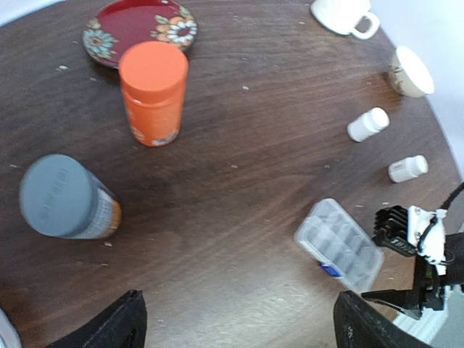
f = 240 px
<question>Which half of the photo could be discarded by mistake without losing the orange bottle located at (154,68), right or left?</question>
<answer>right</answer>
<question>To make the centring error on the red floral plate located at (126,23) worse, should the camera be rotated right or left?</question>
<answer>right</answer>
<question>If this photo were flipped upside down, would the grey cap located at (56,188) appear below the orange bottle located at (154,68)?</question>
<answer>no</answer>
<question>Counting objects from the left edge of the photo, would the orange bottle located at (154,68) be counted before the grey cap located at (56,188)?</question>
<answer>no</answer>
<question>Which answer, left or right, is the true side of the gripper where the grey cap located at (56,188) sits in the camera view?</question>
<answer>left</answer>
